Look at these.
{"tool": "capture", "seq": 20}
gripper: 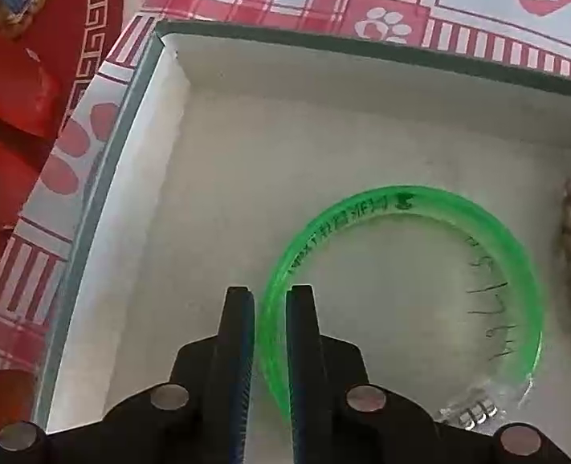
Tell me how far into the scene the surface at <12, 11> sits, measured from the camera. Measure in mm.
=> 390 millimetres
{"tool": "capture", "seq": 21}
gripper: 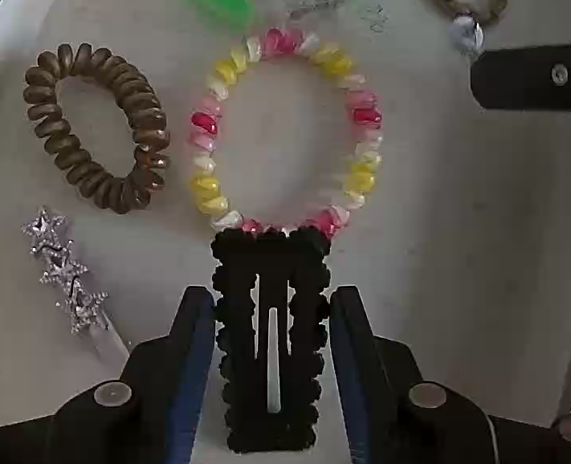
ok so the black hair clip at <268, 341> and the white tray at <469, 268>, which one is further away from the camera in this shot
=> The white tray
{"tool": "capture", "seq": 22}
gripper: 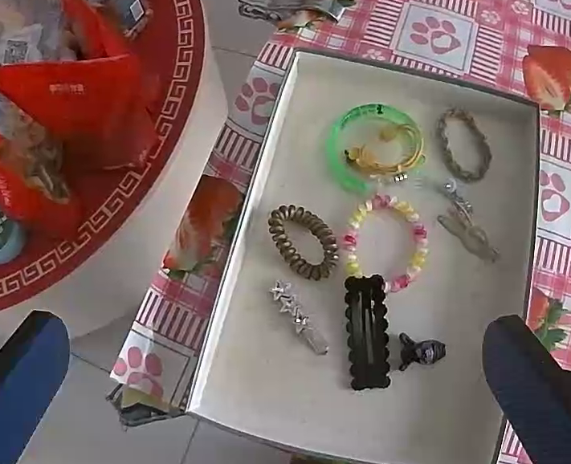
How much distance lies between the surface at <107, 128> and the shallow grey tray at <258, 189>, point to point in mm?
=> 245 millimetres
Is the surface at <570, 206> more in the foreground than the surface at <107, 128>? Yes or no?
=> Yes
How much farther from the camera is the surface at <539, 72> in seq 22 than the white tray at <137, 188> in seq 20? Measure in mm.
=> 265 millimetres
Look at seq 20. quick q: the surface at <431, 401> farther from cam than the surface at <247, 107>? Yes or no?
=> No
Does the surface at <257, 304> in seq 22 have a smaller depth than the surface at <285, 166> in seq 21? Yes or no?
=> No
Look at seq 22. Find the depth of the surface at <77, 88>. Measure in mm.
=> 457 millimetres
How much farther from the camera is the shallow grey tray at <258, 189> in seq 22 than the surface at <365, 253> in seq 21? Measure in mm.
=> 208 millimetres
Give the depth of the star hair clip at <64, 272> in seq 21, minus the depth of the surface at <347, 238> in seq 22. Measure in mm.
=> -213 millimetres
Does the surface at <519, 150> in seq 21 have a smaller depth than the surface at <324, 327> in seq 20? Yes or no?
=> No
